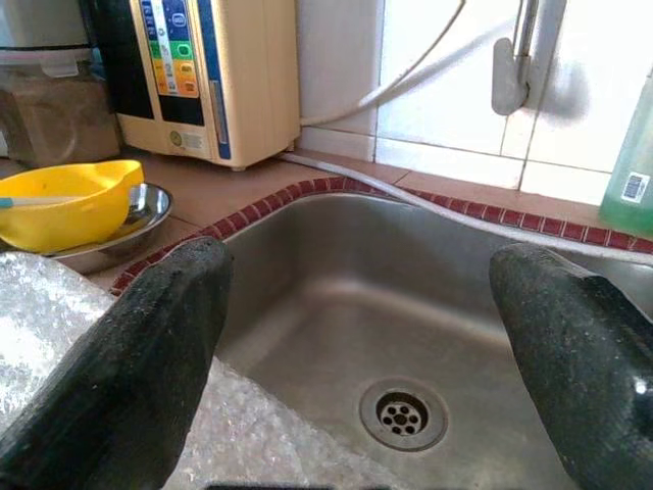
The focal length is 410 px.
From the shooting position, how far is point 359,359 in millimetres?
456

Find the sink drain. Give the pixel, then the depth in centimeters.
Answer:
(401,413), 40.6 centimeters

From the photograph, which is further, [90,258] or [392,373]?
[392,373]

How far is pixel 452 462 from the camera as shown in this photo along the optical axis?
0.359 metres

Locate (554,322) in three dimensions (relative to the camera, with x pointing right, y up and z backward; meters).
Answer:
(0.043, -0.015, -0.074)

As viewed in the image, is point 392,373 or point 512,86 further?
point 392,373

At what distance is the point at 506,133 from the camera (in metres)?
0.460

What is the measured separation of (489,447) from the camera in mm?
366

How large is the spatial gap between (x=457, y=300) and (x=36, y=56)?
1.832 ft

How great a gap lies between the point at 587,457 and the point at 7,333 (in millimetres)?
263

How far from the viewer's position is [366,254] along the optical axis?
1.650 feet

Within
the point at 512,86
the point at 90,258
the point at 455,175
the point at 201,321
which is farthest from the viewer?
the point at 455,175

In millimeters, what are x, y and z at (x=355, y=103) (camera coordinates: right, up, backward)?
(43, 178, -536)

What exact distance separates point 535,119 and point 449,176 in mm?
114

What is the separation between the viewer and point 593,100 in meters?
0.407

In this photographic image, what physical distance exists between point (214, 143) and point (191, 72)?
0.080 m

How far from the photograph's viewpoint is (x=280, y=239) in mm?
470

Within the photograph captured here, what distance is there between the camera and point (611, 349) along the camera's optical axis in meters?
0.062
